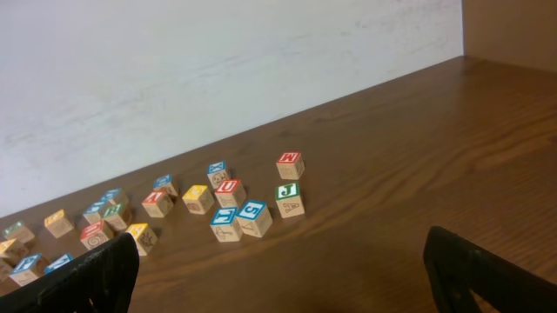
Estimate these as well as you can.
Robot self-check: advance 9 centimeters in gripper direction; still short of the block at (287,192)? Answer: Yes.
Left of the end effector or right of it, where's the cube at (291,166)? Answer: Right.
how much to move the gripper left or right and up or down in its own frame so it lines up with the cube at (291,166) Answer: Right: 2.0 centimeters / down: 11.4 centimeters.
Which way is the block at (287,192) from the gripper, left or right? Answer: Right.
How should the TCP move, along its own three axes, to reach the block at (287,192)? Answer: Right: 1.3 centimeters / down: 11.7 centimeters / forward: 22.9 centimeters.
